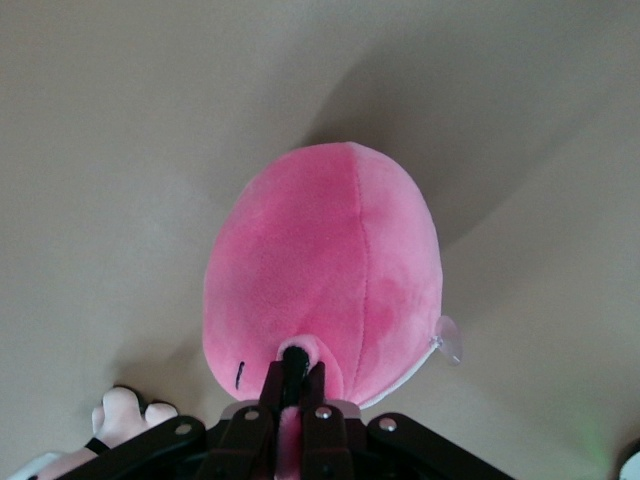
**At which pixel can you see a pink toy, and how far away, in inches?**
x=330, y=270, 6 inches

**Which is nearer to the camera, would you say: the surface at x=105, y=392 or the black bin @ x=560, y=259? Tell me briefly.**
I don't see the black bin anywhere in the frame.

